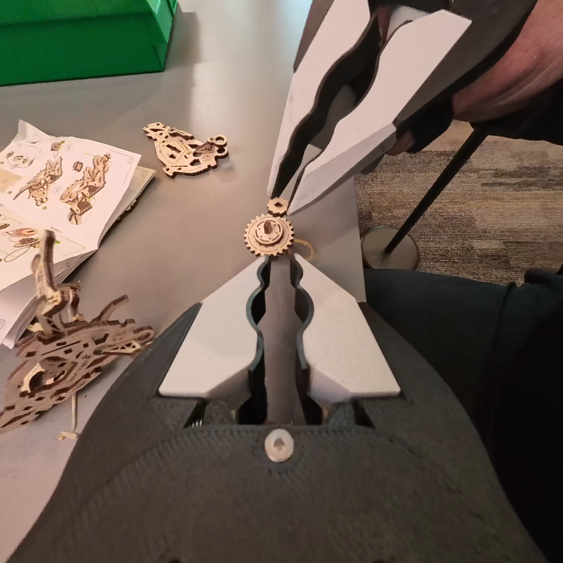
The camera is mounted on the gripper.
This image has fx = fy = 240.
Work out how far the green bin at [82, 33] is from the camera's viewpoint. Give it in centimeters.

approximately 24.7 cm

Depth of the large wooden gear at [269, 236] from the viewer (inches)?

approximately 6.1 in

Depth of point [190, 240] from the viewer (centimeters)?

approximately 19.6 cm

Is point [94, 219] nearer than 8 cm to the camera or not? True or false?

false

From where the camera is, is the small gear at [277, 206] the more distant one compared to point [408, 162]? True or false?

false

